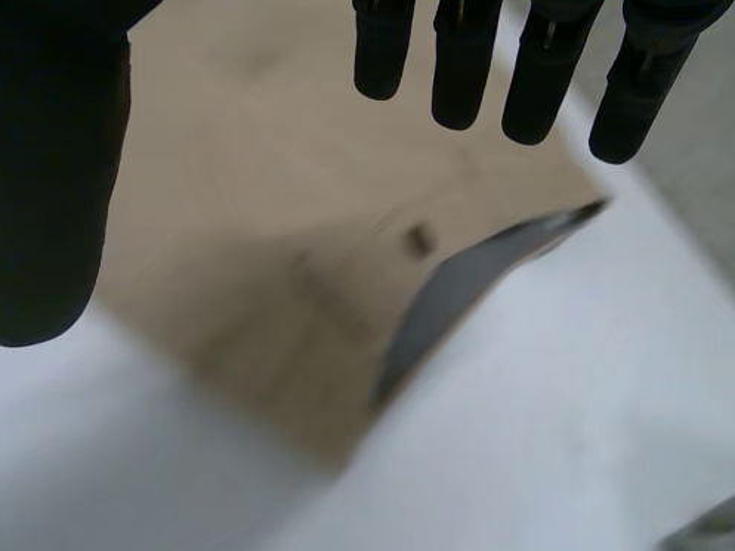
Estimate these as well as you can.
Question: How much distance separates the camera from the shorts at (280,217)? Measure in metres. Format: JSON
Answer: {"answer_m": 0.287}

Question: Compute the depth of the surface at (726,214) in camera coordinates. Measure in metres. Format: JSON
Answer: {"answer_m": 0.587}

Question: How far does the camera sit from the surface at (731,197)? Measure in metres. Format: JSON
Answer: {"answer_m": 0.581}

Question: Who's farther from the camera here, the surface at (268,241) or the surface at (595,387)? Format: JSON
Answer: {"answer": "surface at (595,387)"}

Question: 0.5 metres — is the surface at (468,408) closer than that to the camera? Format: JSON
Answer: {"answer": true}

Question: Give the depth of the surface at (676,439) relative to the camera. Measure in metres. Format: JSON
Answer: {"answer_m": 0.381}

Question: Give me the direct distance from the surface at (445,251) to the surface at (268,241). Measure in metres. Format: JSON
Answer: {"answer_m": 0.115}

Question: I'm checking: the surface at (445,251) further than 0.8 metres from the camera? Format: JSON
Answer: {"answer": false}

